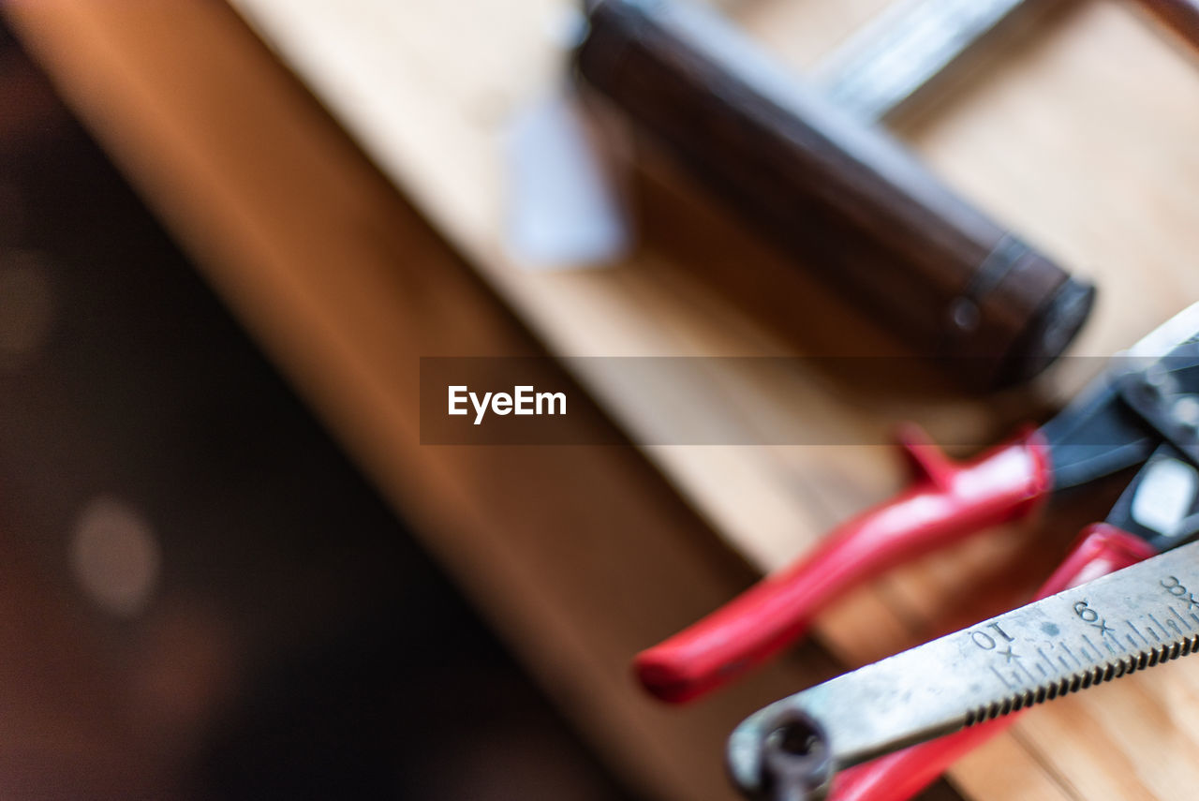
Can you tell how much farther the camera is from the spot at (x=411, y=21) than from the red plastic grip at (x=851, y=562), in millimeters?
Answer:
Something like 106 mm.
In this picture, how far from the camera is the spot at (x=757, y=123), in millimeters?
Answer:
It's about 324 mm away.
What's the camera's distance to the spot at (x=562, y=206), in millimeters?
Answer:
Roughly 364 mm from the viewpoint.
